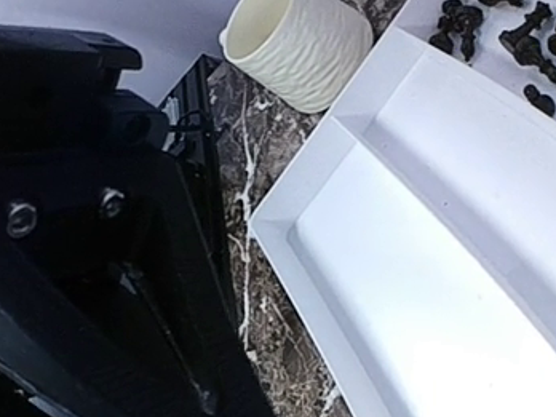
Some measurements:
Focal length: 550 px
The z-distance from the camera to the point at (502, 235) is 11 in.
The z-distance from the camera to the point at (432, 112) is 14 in.
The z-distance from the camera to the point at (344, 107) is 15 in.
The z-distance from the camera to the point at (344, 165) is 16 in.
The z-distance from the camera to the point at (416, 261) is 13 in.
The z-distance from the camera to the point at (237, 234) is 19 in.
